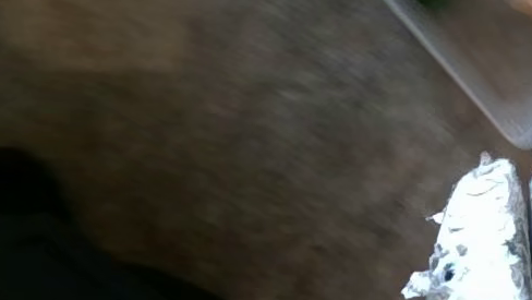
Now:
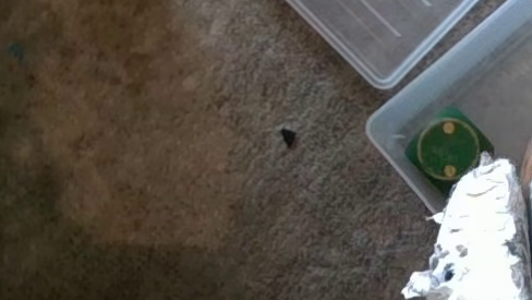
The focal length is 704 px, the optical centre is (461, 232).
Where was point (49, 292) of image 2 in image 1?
[1, 126]
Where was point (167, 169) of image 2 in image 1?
out of view
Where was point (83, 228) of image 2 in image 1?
[25, 53]
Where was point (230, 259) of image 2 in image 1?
[193, 84]
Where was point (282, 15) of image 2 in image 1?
out of view
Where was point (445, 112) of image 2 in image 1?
out of view
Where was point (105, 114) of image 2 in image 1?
out of view
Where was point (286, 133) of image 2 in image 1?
out of view
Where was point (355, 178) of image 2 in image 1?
out of view
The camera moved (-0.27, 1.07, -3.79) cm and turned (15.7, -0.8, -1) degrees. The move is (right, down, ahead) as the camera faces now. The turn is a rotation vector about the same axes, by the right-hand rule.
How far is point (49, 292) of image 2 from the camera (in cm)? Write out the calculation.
In image 1: (1, 126)
Lens distortion: small
Without the rotation = (1, 126) rotated by (-15.7, 0.8, 1) degrees = (17, 312)
Disparity in x = 17 - 49 = -32 px
Pixels from centre = 17 - 461 = -444 px
Depth = (focal length * move right - pixels from centre * move ahead) / disparity = (704 * (-0.27) - (-444) * (-3.79)) / (-32) = (-190.08 - 1682.76) / (-32) = -1872.84 / (-32) = 58.5 cm
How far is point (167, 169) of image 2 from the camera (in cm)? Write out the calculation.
In image 1: out of view, so can't triangulate
Depth by eye ≈ 57.6 cm
